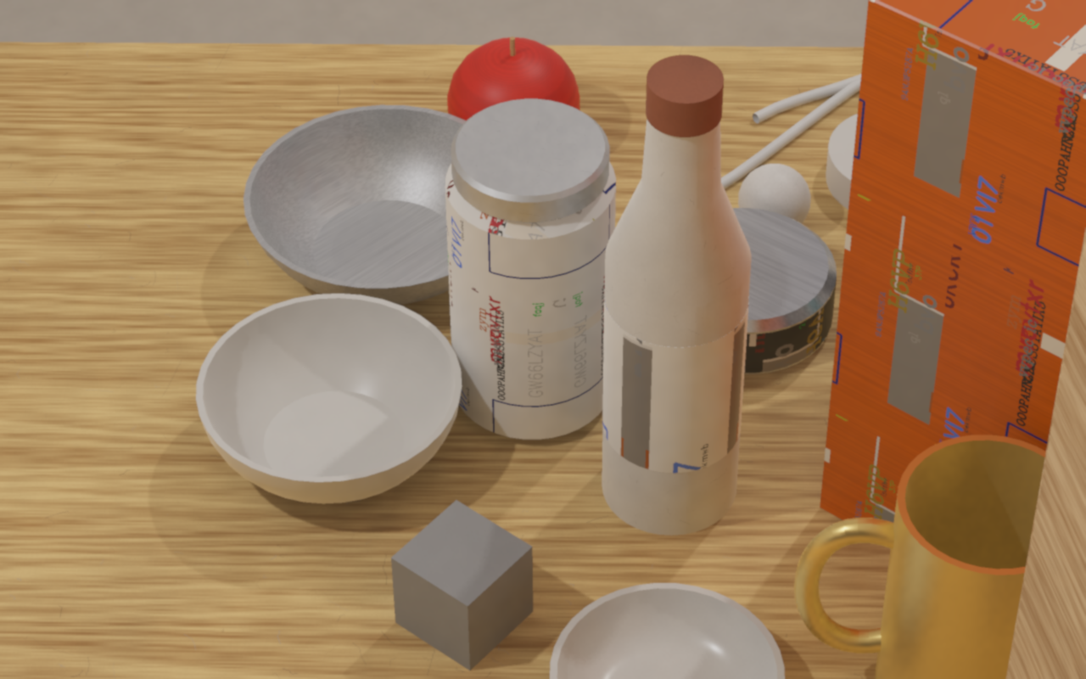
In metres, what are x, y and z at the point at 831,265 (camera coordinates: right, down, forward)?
(0.134, -0.034, 1.280)

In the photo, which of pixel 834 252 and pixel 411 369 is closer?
pixel 411 369

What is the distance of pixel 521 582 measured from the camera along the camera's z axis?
3.781 ft

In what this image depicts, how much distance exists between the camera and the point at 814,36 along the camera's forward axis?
2.777 meters

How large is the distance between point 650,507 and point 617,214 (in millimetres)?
211

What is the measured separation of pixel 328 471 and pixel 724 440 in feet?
0.595

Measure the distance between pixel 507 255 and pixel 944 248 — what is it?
0.194 m

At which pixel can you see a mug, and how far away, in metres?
(932,588), 1.058 metres

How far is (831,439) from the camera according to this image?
1.183 metres

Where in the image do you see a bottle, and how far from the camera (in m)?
(675, 317), 1.113 m

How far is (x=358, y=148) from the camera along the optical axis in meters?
1.358

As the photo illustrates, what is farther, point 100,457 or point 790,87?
point 790,87

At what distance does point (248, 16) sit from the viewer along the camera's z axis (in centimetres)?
280.6

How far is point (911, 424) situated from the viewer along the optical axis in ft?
3.748

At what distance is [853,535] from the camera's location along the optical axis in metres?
1.077

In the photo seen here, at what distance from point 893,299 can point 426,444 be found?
218 mm

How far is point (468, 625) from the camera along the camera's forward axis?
1131 millimetres

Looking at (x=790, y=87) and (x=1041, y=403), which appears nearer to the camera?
(x=1041, y=403)

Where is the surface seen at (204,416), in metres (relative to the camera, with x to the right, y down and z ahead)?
(-0.148, 0.034, 1.202)
